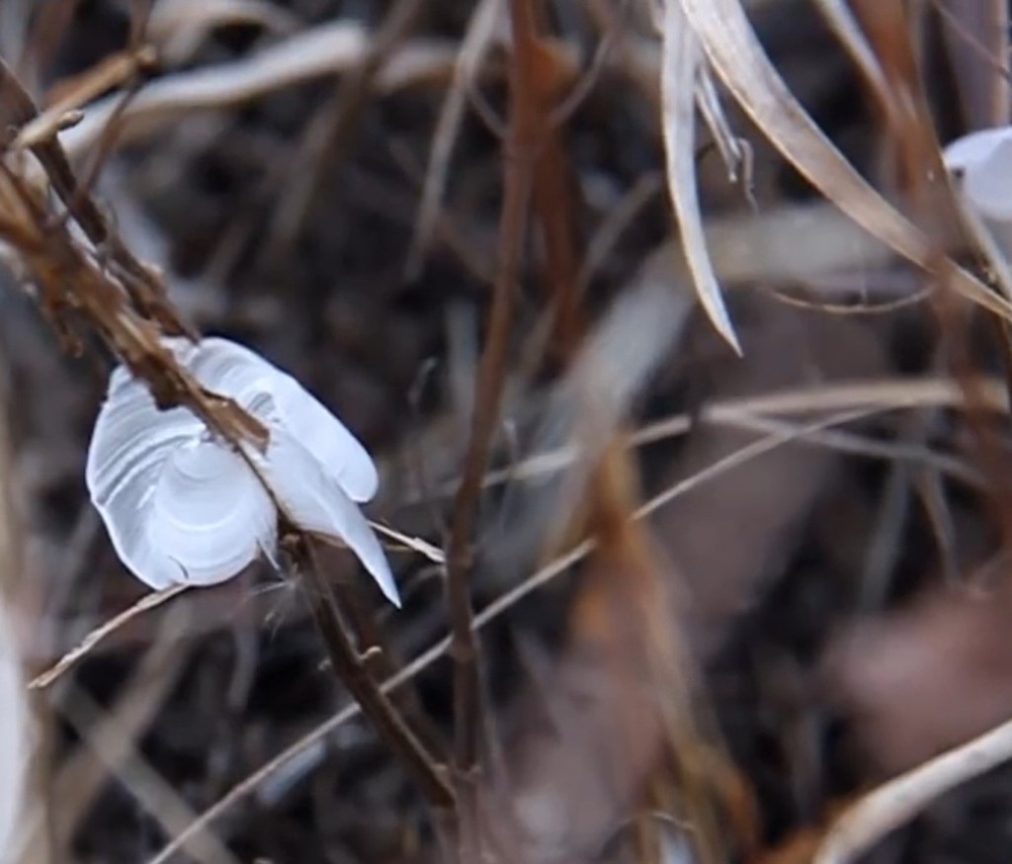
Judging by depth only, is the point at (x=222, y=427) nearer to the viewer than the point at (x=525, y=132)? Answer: yes
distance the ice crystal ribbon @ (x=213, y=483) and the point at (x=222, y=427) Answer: 10 millimetres
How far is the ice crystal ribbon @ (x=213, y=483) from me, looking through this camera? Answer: 402 millimetres
